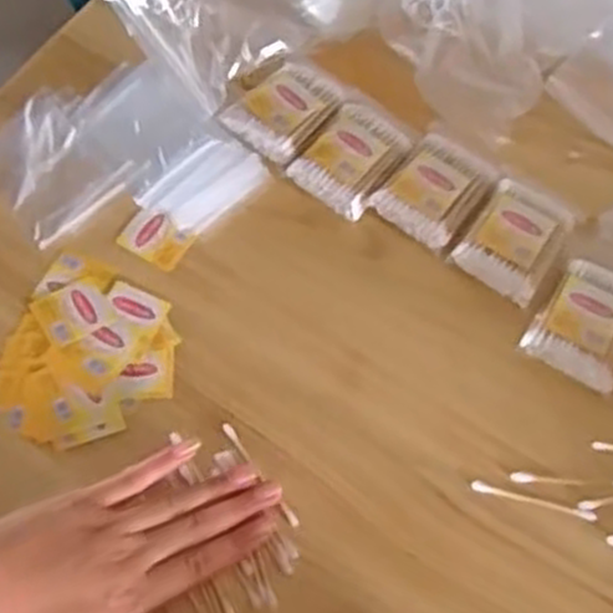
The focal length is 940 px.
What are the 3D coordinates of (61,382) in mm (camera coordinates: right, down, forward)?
(-147, 45, 557)

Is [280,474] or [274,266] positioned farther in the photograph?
[274,266]

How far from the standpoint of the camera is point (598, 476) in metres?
0.562

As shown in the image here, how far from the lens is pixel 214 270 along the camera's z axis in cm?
61.3

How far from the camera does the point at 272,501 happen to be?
0.527m

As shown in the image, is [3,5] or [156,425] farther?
[3,5]

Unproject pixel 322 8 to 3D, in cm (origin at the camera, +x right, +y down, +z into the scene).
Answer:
(1.2, -21.7, 67.8)

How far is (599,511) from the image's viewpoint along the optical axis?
553 millimetres

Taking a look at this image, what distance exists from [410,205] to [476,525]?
21.1 cm

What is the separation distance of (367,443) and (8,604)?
0.223 meters

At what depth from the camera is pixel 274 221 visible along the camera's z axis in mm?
631

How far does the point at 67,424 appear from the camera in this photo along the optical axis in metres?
0.547

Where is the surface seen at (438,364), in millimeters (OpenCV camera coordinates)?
(82, 36, 591)

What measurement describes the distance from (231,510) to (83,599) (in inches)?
3.73

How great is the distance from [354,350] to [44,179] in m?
0.238

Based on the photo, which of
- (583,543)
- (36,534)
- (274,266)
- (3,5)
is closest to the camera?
(36,534)

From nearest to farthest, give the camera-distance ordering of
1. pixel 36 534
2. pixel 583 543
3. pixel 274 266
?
pixel 36 534 → pixel 583 543 → pixel 274 266

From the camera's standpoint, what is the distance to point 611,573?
53.8 centimetres

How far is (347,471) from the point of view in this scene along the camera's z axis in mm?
554

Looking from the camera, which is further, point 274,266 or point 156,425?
point 274,266

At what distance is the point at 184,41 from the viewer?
659 mm

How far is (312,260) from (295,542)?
7.37 inches

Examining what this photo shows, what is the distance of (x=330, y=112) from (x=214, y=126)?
0.082 m
